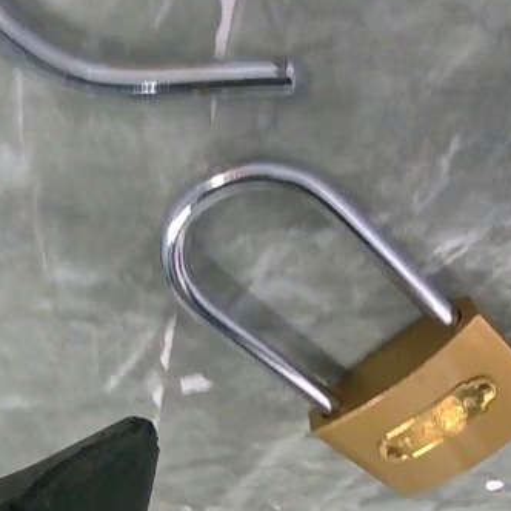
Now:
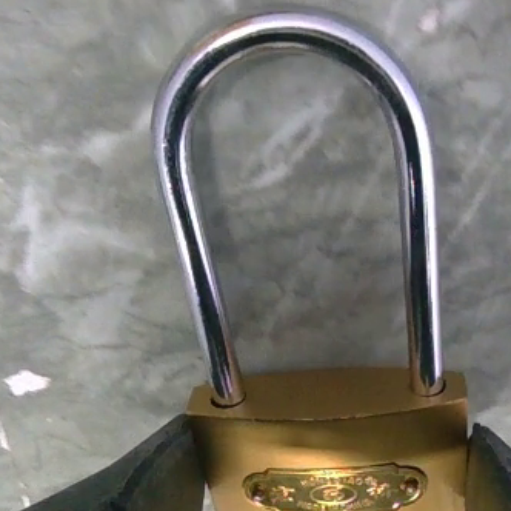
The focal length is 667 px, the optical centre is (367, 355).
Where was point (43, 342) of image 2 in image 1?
[223, 356]
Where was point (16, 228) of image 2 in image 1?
[245, 277]
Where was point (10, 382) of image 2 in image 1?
[183, 382]
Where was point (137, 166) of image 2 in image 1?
[345, 252]
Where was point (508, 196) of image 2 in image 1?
out of view
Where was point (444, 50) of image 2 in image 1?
out of view
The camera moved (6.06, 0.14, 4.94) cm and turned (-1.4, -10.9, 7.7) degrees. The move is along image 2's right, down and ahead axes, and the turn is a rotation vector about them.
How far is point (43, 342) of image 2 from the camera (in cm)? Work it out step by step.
In image 1: (223, 356)
Lens distortion: small
With the camera's turn undone = (223, 356) rotated by (1.4, 10.9, -7.7) degrees = (352, 350)
Parallax in x = 352 - 43 = 309 px
Pixels from centre = 352 - 367 = -15 px
Depth = (focal length × move right - pixels from centre × move ahead) / parallax = (667 × 6.06 - (-15) × 4.94) / 309 = (4042.02 - (-74.1)) / 309 = 4116.12 / 309 = 13.3 cm
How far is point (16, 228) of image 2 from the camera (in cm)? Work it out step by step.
In image 1: (245, 277)
Lens distortion: small
With the camera's turn undone = (245, 277) rotated by (1.4, 10.9, -7.7) degrees = (362, 270)
Parallax in x = 362 - 16 = 346 px
Pixels from centre = 362 - 367 = -5 px
Depth = (focal length × move right - pixels from centre × move ahead) / parallax = (667 × 6.06 - (-5) × 4.94) / 346 = (4042.02 - (-24.7)) / 346 = 4066.72 / 346 = 11.8 cm
